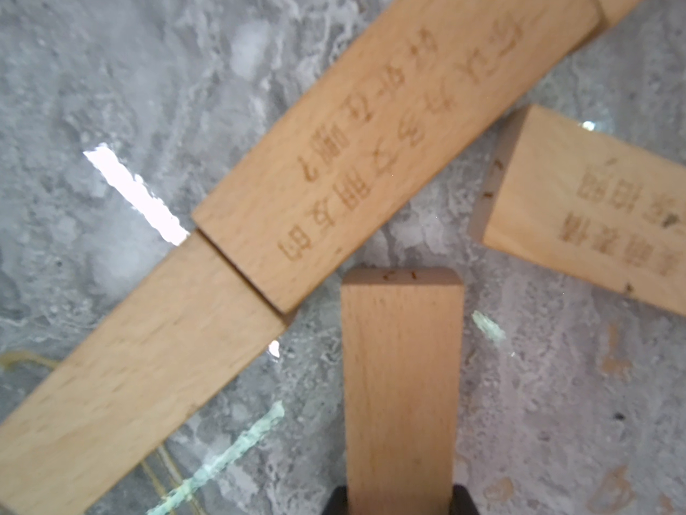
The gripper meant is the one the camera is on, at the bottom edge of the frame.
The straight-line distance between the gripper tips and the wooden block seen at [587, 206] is 81mm.
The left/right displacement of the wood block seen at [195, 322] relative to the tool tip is 40mm left.
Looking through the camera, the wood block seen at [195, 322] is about 71mm away.
